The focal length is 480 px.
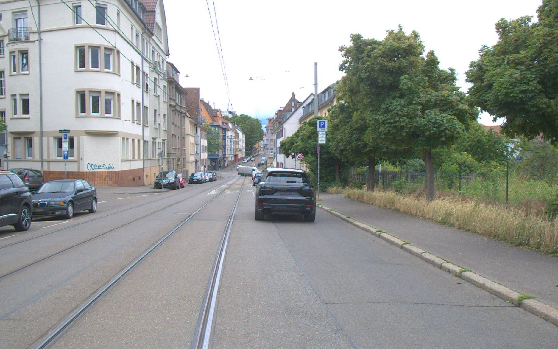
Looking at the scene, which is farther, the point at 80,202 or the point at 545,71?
the point at 80,202

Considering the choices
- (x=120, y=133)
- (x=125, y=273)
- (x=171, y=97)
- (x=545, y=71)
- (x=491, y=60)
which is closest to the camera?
(x=125, y=273)

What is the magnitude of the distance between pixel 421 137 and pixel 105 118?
1135 inches

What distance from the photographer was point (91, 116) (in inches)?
1466

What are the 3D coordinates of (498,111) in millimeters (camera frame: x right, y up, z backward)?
(4088, 1127, -8897)

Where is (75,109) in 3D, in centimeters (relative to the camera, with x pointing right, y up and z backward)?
(-1580, 482, -3744)

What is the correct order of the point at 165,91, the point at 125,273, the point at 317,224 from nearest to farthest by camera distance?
the point at 125,273, the point at 317,224, the point at 165,91

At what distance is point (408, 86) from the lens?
15236 mm

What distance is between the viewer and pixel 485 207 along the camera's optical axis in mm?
12461

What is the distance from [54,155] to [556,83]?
37.7m

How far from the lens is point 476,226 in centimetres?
1183

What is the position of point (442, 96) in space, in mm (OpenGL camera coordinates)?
(5289, 2410, -15503)

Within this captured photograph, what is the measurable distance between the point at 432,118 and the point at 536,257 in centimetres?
714

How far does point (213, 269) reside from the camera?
7.60 meters

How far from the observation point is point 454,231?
1213 cm

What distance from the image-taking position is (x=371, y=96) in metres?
17.6

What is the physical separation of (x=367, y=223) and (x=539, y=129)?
18.4ft

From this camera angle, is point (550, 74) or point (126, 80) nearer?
point (550, 74)

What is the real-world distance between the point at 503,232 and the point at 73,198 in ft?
47.3

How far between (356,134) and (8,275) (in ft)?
55.3

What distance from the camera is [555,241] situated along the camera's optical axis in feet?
29.5

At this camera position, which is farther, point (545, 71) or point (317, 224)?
point (317, 224)

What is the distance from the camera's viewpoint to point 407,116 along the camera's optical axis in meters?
15.2
